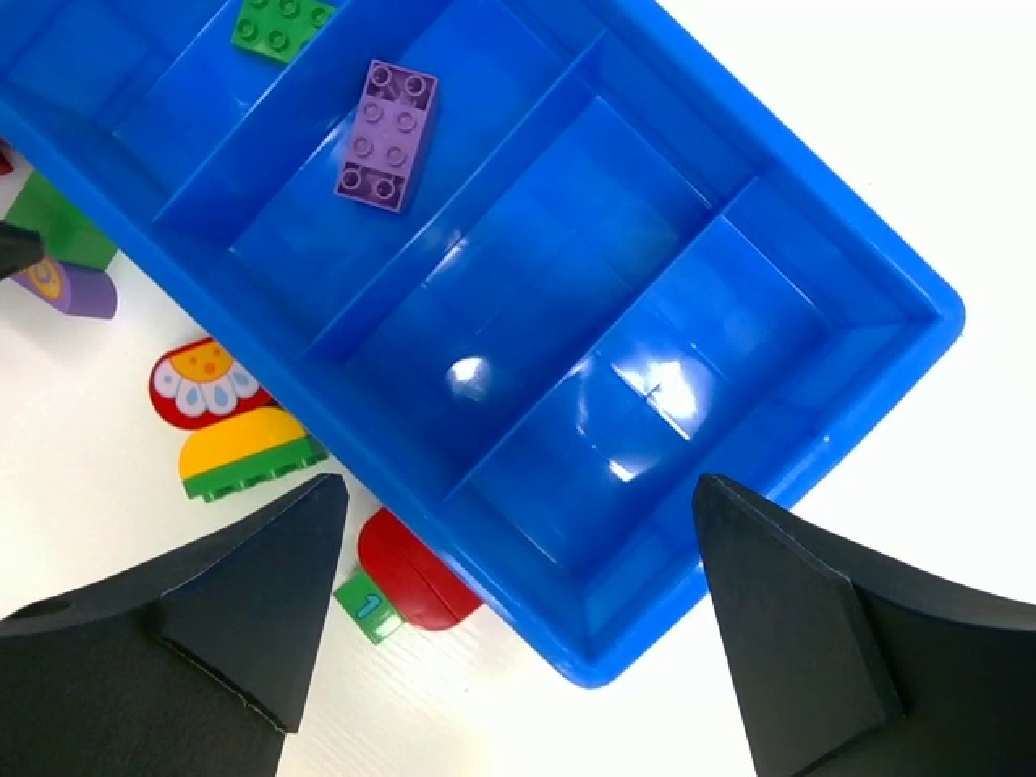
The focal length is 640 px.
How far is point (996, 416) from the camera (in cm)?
30.6
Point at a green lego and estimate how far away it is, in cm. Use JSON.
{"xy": [361, 598], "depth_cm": 29.2}
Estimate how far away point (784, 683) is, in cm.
9.9
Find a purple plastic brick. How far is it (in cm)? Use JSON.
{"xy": [76, 290], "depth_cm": 29.5}
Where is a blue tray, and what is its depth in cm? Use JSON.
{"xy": [753, 339], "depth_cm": 30.6}
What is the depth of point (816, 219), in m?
0.24
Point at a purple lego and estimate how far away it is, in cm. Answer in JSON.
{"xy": [397, 104], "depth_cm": 28.5}
